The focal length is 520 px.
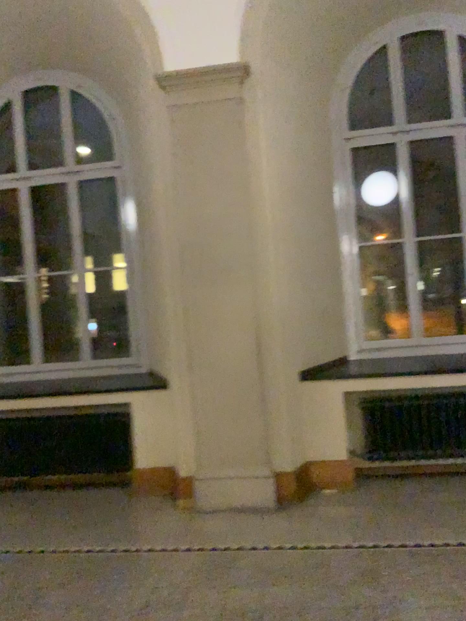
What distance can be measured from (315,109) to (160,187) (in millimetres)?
1872

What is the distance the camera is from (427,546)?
305cm

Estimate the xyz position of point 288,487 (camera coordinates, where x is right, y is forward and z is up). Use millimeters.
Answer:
(428, 3912, -1384)

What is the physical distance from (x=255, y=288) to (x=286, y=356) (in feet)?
2.00

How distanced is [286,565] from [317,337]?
6.93ft

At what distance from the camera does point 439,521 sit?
335 centimetres

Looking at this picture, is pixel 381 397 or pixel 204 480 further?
pixel 381 397

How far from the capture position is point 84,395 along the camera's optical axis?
4477 mm

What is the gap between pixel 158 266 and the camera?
13.5 feet

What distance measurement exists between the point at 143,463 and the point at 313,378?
1618 mm

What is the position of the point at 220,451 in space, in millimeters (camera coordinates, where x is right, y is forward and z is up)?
(-83, 3895, -1105)

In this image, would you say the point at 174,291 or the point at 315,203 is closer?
the point at 174,291

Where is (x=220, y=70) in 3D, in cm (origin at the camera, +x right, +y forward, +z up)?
(-8, 390, 175)

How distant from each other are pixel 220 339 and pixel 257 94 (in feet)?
6.31

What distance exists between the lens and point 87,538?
3.49 meters

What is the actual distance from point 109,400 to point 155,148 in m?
2.14

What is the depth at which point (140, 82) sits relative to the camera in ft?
13.9

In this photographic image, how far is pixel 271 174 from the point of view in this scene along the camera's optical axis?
412 cm

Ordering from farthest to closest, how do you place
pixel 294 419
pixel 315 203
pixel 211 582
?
1. pixel 315 203
2. pixel 294 419
3. pixel 211 582

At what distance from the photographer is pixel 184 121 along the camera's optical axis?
3934 mm

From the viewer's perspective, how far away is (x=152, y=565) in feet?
10.0

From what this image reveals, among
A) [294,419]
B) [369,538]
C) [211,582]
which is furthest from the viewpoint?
[294,419]

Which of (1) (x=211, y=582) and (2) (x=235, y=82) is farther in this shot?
(2) (x=235, y=82)
